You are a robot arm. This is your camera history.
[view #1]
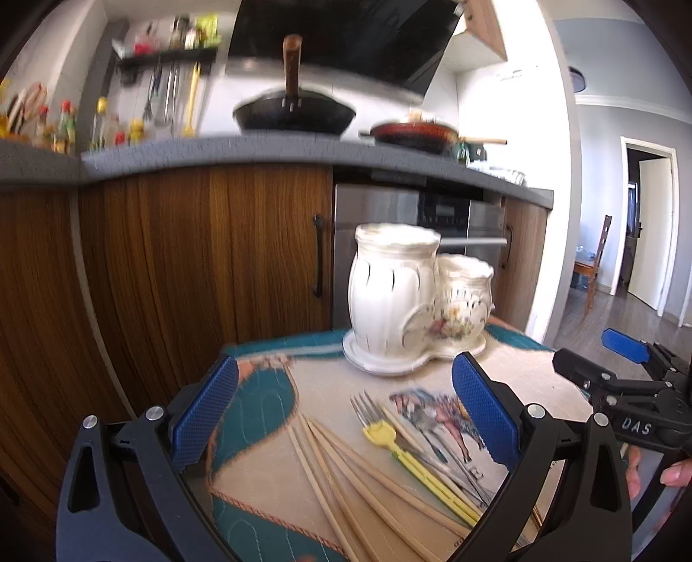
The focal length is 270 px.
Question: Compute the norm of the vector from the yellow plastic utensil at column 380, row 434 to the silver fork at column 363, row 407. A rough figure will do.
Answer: 4cm.

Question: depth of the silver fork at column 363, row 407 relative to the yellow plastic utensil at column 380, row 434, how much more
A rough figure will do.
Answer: 4cm.

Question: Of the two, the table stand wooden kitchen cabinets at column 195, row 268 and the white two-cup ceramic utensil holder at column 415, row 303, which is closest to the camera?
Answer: The white two-cup ceramic utensil holder.

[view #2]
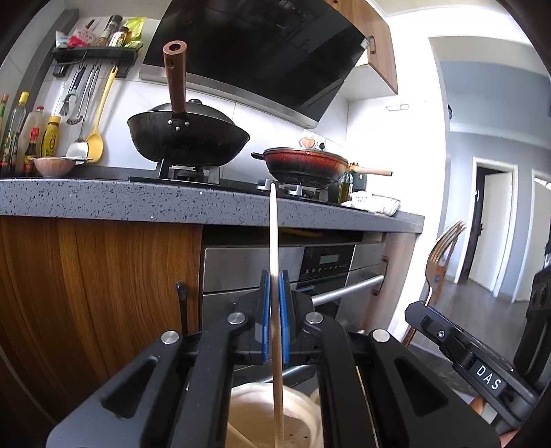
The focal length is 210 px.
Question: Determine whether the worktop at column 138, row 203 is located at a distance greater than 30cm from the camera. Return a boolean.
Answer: False

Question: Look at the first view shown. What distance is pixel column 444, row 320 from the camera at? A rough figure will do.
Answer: 26cm.

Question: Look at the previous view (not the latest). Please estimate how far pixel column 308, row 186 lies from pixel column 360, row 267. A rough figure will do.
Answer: 25cm.

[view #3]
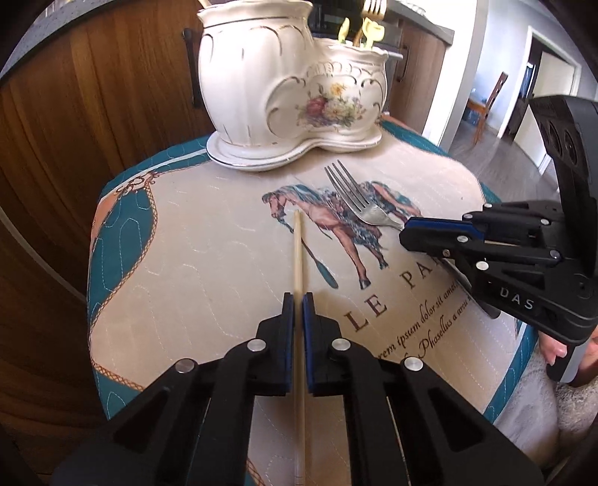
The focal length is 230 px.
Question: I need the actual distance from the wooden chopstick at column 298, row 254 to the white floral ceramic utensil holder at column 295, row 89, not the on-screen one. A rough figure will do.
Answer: 12cm.

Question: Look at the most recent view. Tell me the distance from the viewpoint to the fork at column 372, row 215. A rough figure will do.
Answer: 17cm.

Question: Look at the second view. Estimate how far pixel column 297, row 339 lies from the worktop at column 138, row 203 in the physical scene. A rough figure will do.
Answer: 22cm.

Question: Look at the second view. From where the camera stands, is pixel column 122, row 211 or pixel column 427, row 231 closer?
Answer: Pixel column 122, row 211.

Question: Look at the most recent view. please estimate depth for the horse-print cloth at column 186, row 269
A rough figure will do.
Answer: 14cm.

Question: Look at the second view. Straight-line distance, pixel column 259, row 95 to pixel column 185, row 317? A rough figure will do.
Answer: 89cm.

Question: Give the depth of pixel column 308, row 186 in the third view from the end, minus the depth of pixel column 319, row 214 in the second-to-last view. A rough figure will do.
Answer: 6cm.

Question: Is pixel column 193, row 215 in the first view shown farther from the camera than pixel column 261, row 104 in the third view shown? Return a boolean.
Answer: True

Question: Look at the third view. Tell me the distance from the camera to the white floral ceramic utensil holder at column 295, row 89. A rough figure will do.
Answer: 13cm.

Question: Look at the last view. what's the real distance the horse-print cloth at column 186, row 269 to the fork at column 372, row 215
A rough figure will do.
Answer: 14cm.

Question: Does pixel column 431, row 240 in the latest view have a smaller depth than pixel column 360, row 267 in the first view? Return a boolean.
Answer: True

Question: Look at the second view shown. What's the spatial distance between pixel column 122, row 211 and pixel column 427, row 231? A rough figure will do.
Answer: 115cm.

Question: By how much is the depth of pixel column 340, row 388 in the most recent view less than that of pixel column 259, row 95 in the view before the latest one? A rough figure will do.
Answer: 75cm.

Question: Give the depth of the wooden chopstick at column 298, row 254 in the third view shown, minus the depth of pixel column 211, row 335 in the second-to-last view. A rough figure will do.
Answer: 8cm.

